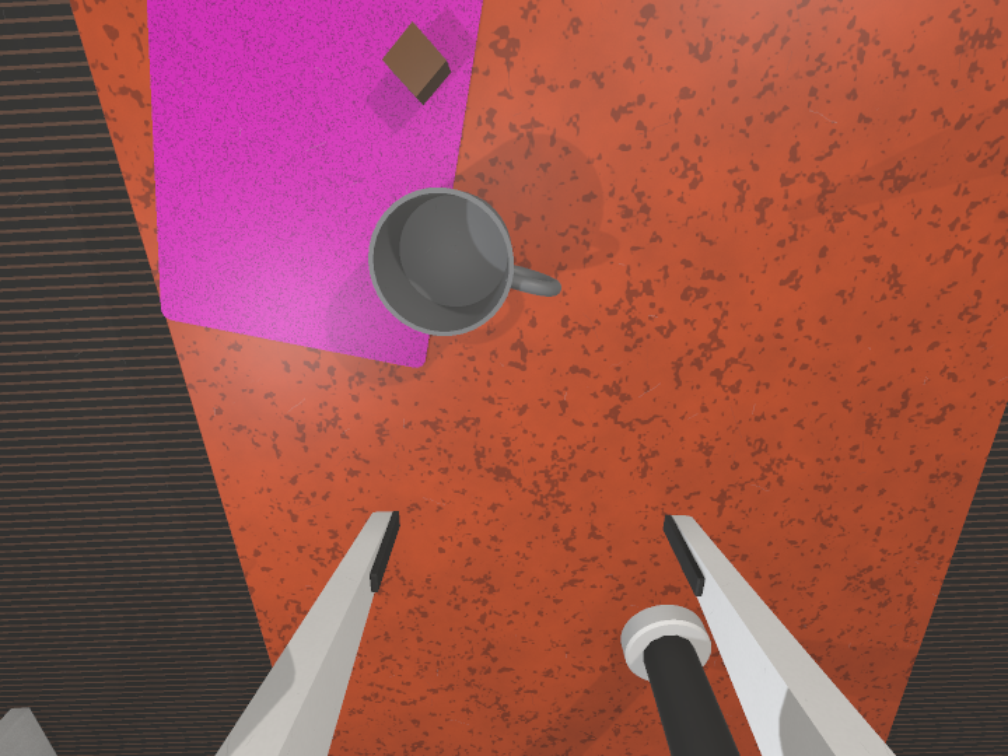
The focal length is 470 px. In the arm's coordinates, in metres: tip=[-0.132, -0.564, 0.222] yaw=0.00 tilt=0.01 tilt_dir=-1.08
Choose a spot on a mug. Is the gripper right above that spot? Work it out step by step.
Mug: pixel (447, 262)
Where the gripper would land: (515, 331)
Offset right in the image ≈ -0.054 m
Offset up in the image ≈ 0.057 m
Image right, in the arm's axes = (cos(yaw), sin(yaw)) = (cos(0.00), sin(0.00)) = (1.000, 0.000)
Image up, in the arm's axes = (-sin(yaw), cos(yaw)) = (0.000, 1.000)
Move = offset right * image right + offset up * image up = -0.054 * (1.000, 0.000) + 0.057 * (0.000, 1.000) = (-0.054, 0.057) m
New position = tip + move = (-0.132, -0.564) + (-0.054, 0.057) = (-0.186, -0.507) m
Length of the move = sqrt((-0.054)^2 + 0.057^2) = 0.079 m
Lined up (within 0.02 m)? 0.079 >= 0.02, so no
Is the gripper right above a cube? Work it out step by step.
Cube: pixel (417, 63)
Where the gripper would land: (515, 331)
Offset right in the image ≈ -0.066 m
Offset up in the image ≈ 0.183 m
Image right, in the arm's axes = (cos(yaw), sin(yaw)) = (cos(0.00), sin(0.00)) = (1.000, 0.000)
Image up, in the arm's axes = (-sin(yaw), cos(yaw)) = (0.000, 1.000)
Move = offset right * image right + offset up * image up = -0.066 * (1.000, 0.000) + 0.183 * (0.000, 1.000) = (-0.066, 0.183) m
New position = tip + move = (-0.132, -0.564) + (-0.066, 0.183) = (-0.198, -0.381) m
Length of the move = sqrt((-0.066)^2 + 0.183^2) = 0.195 m
Lined up (within 0.02 m)? 0.195 >= 0.02, so no
